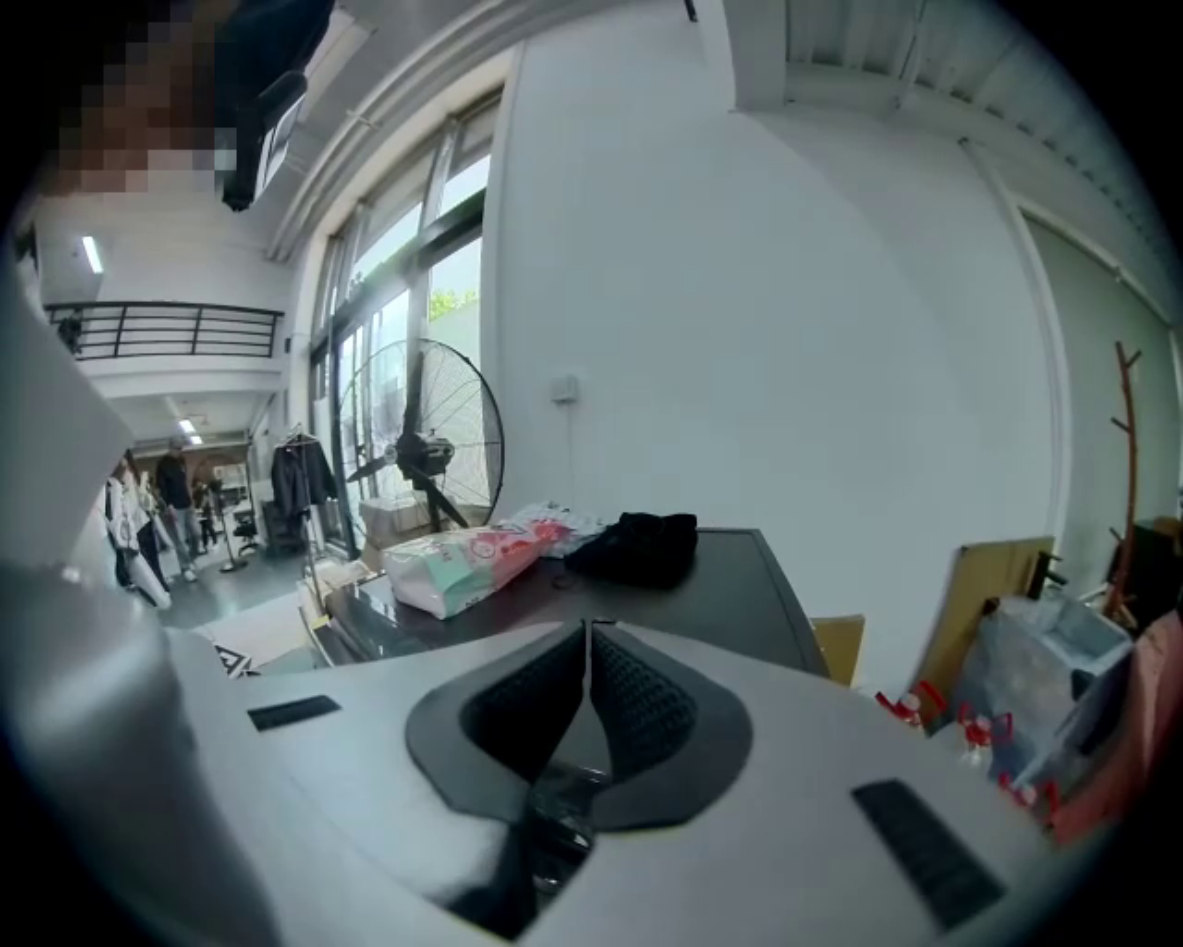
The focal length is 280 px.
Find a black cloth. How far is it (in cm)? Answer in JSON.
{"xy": [638, 544], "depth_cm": 43.5}
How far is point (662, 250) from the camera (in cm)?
73.3
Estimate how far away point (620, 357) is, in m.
0.85
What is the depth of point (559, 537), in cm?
47.5
